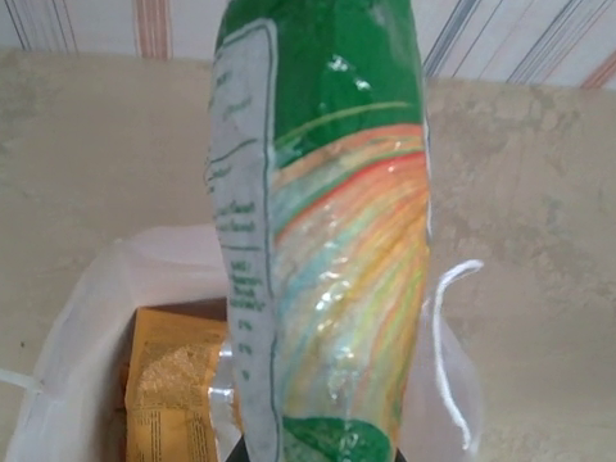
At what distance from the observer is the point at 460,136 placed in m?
0.652

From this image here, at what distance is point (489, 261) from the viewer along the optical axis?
581mm

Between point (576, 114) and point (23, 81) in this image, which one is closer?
point (23, 81)

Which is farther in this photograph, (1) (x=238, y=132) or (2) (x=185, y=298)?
(2) (x=185, y=298)

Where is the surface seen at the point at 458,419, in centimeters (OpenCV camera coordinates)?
(7.1, 8.8, 23.0)

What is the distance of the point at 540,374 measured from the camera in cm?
53.3

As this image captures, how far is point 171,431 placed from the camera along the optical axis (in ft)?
0.969

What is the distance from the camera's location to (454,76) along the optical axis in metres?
0.694

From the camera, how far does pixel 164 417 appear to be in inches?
11.76

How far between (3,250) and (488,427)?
1.656ft

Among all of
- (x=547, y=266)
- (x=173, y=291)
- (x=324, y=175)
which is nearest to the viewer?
(x=324, y=175)

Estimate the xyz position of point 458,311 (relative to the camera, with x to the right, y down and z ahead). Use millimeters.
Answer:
(165, 88, 545)

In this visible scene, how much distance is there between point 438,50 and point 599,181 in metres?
0.281

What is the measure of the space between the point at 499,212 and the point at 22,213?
531 millimetres

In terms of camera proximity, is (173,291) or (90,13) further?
(90,13)

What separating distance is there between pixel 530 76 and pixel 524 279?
12.19 inches

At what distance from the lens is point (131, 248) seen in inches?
9.58

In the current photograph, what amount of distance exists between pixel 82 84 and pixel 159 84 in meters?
0.084

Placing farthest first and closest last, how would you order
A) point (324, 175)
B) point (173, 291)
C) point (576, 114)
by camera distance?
1. point (576, 114)
2. point (173, 291)
3. point (324, 175)

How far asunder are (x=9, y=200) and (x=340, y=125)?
0.527m

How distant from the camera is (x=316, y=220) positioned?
0.056 m

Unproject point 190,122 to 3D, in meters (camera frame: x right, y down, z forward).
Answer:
(-0.133, -0.123, 0.574)

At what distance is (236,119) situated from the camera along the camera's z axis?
2.44 inches
